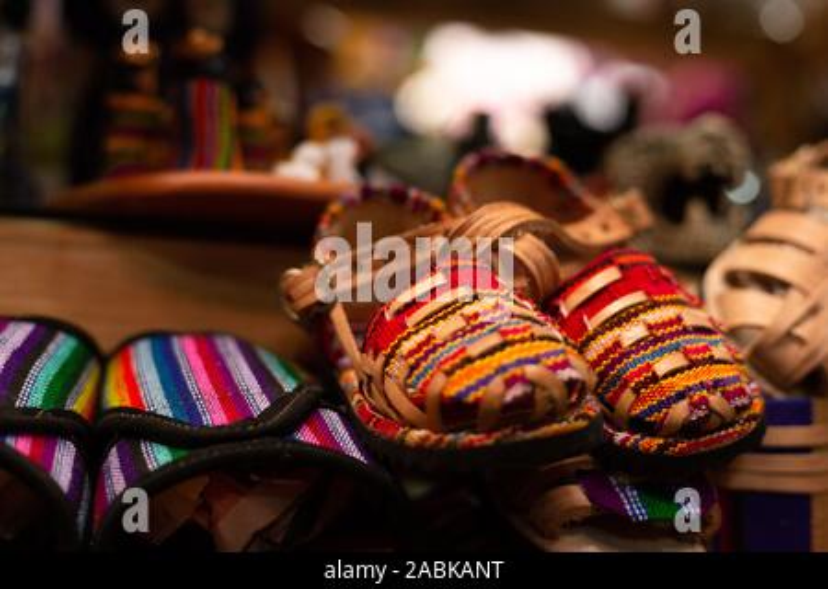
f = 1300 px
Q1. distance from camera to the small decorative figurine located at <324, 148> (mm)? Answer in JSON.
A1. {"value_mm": 806}

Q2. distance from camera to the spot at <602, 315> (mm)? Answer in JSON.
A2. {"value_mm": 587}

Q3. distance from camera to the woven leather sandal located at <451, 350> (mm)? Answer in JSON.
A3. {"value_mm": 517}

